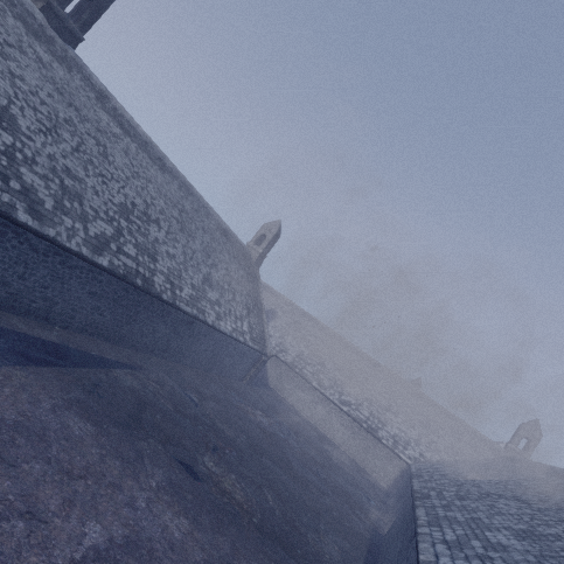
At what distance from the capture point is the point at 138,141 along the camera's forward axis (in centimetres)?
1863

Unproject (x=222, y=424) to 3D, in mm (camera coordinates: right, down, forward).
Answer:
(-2869, 6563, 17567)

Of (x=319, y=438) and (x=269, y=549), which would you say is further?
(x=319, y=438)

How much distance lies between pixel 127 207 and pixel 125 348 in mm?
6566

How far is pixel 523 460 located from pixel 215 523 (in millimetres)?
32962

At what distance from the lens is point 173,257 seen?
19.1 metres

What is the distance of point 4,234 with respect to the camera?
10.2 metres

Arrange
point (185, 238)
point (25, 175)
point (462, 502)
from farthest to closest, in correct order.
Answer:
point (185, 238), point (462, 502), point (25, 175)

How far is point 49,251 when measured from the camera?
11672 millimetres

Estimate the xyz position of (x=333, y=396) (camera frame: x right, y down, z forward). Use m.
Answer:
(4.74, 11.02, 37.83)

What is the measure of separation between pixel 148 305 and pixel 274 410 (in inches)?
647

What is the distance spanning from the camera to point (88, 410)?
10183 millimetres

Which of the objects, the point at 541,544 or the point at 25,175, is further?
the point at 25,175

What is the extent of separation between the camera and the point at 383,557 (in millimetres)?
16049

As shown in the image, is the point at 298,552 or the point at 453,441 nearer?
the point at 298,552

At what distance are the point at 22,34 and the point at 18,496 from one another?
14771 mm

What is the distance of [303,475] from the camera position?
19.6 meters

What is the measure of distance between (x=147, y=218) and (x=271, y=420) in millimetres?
15770

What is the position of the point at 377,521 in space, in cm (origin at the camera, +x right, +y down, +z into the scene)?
(515, 1325, 2232)

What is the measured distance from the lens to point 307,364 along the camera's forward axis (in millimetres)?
40371

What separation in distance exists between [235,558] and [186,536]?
153 centimetres

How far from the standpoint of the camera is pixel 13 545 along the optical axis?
5493 mm

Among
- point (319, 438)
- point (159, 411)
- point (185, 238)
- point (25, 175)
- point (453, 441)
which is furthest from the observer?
point (453, 441)
